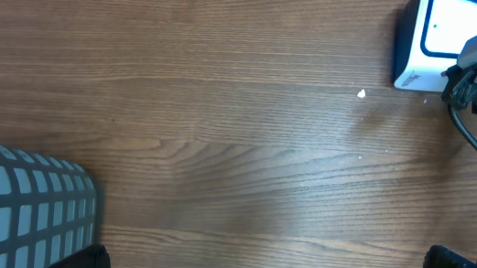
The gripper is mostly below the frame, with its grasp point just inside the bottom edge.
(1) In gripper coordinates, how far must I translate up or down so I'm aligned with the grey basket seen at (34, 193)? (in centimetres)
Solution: Move the gripper 6.8 cm down.
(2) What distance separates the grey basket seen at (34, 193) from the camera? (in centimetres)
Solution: Roughly 25.6 cm.
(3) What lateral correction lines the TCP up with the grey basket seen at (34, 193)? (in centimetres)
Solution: It's 19.8 cm left.
